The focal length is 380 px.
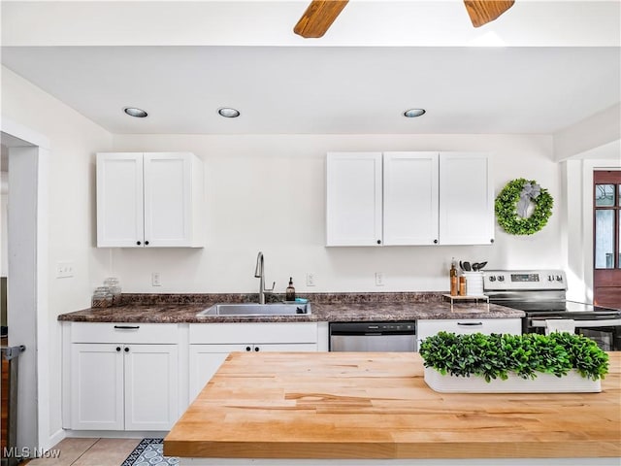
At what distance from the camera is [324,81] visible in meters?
2.27

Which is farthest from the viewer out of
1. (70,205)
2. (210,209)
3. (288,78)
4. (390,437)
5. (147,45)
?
(210,209)

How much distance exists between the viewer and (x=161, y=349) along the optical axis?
2604 millimetres

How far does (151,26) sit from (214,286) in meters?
2.06

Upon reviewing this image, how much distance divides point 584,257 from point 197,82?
3462 millimetres

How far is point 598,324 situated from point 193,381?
2.84 metres

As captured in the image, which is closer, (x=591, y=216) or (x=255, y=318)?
(x=255, y=318)

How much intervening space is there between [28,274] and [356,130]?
2.59 m

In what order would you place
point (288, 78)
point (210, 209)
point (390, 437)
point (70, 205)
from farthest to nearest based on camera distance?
point (210, 209), point (70, 205), point (288, 78), point (390, 437)

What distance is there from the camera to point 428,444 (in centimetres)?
90

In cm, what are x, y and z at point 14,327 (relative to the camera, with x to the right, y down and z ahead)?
(-188, 60, 238)

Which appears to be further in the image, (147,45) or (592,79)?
(592,79)

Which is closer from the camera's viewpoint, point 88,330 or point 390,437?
point 390,437

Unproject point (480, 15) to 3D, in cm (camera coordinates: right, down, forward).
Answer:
(54, -69, 118)

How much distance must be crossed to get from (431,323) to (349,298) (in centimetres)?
81

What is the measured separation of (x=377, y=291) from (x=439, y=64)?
1.90 m

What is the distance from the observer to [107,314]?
8.79ft

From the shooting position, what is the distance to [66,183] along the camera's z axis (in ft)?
8.84

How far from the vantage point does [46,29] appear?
6.18 ft

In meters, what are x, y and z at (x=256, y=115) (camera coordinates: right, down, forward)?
(-0.41, -0.89, 2.83)

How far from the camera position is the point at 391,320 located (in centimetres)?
261

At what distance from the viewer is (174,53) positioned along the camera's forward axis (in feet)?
6.39

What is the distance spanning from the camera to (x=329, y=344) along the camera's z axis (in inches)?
103
